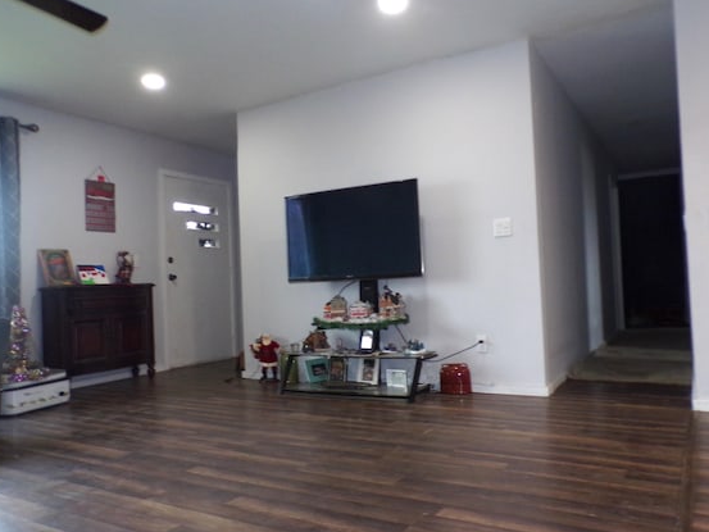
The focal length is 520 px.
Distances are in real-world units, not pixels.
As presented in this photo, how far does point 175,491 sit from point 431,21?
2.88 meters

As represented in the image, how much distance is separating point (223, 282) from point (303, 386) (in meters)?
2.48

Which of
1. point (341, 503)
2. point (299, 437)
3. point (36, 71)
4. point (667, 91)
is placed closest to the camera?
point (341, 503)

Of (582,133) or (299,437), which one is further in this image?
(582,133)

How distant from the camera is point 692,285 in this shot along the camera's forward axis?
2.84 metres

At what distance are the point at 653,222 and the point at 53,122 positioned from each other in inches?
291

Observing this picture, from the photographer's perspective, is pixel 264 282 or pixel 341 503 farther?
pixel 264 282

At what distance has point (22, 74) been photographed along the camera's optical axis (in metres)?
3.84

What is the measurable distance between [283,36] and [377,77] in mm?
939

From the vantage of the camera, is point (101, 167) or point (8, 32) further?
point (101, 167)

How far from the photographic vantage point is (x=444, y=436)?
2.61 m

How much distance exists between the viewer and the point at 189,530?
1.73 meters

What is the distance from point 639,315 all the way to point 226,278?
18.5 ft

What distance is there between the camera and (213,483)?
213 centimetres

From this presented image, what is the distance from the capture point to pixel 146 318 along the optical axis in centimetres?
492

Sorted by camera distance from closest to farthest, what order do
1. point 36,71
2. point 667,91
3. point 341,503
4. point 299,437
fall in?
point 341,503 → point 299,437 → point 36,71 → point 667,91

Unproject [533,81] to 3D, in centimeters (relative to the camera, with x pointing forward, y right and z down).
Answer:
(355, 124, -127)

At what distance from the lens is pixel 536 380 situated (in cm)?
342

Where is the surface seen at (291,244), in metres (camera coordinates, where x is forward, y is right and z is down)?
(4.16, -0.50, -0.17)

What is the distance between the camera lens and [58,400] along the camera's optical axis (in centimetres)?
393

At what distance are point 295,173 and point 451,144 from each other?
1.39 metres

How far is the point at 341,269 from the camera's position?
154 inches

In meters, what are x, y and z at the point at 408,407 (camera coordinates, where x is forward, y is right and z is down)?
(3.29, 0.34, 0.90)
